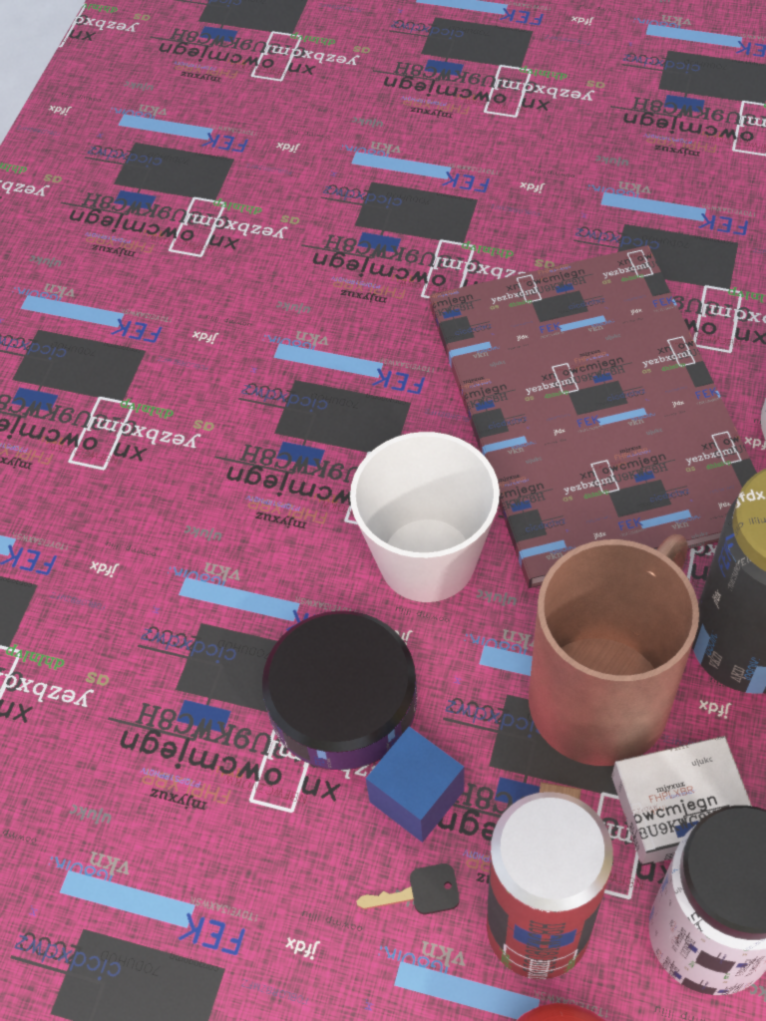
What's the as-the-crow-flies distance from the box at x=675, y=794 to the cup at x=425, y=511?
About 226 mm
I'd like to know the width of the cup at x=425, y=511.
About 81 mm
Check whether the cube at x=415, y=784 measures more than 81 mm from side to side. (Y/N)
N
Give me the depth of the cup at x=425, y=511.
About 827 mm
